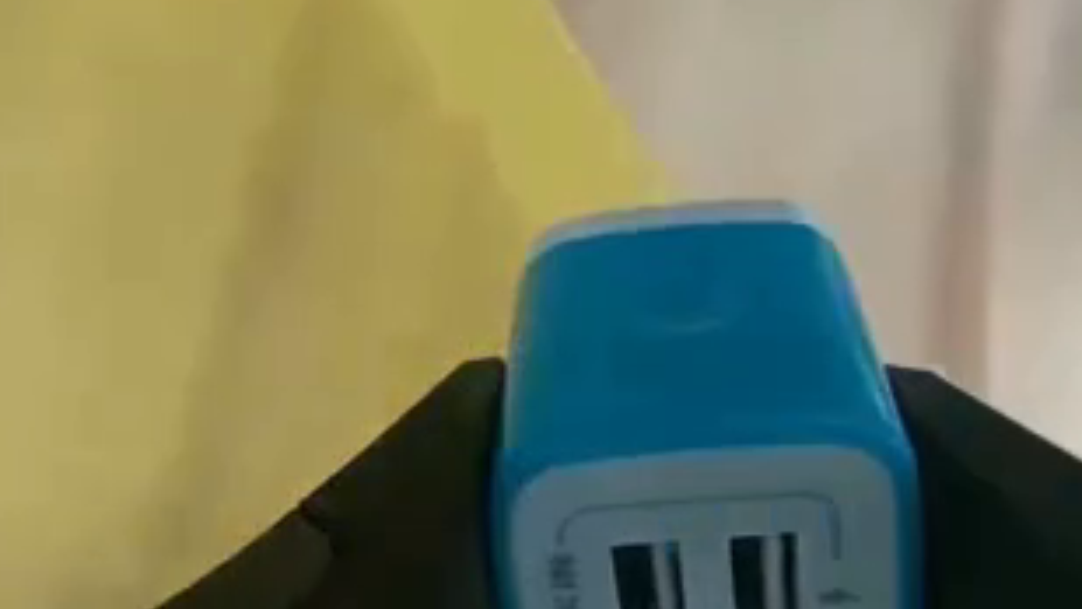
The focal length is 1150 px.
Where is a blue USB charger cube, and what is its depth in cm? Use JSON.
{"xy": [702, 477], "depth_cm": 8.0}
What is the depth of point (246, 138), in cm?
25.3
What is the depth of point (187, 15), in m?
0.255
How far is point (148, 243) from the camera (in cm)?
24.4
